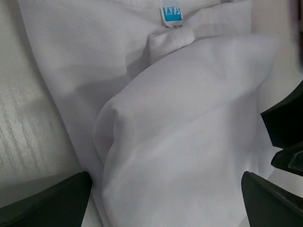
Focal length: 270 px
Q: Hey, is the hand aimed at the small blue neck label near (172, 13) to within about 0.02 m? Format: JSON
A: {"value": false}
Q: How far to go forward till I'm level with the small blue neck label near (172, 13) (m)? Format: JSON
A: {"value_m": 0.122}
